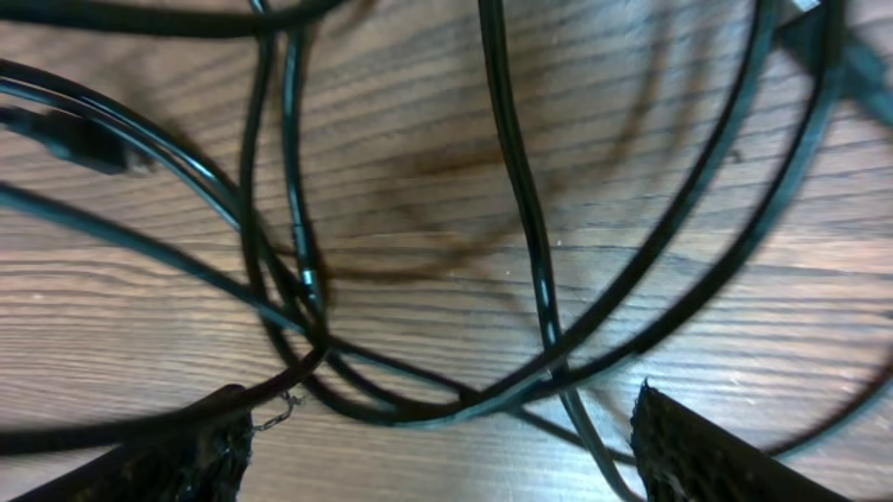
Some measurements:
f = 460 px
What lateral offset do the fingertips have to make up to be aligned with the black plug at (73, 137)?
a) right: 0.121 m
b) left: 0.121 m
b
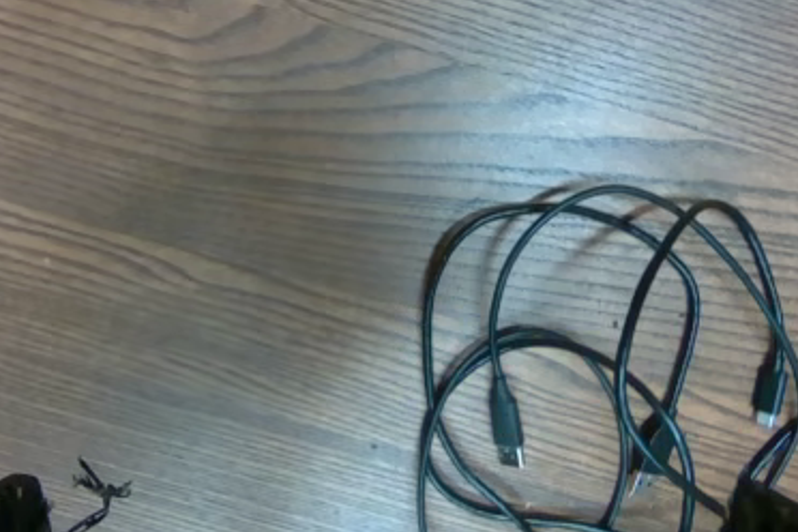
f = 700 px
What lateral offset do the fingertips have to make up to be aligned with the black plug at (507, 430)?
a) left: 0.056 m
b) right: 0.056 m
b
